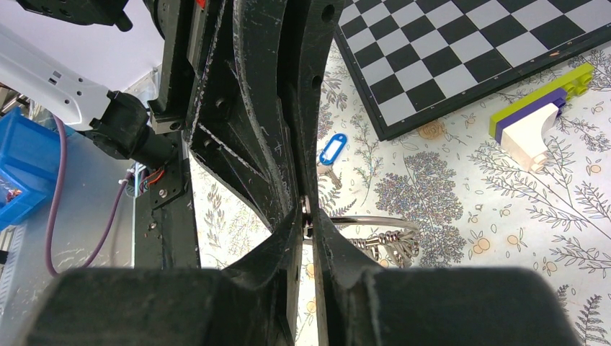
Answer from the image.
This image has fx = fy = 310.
Query: camera to the point at [482, 143] distance pls
Result: around 0.331 m
Query: Compute the depth of the point at [444, 179] in camera coordinates.
Result: around 0.332 m
Query: Estimate the camera's range to the point at [310, 113].
Result: around 0.155 m
Query: Say the depth of the point at [514, 47].
Result: around 0.340 m
Query: What's the range from the camera to the point at [508, 47]?
Result: around 0.343 m
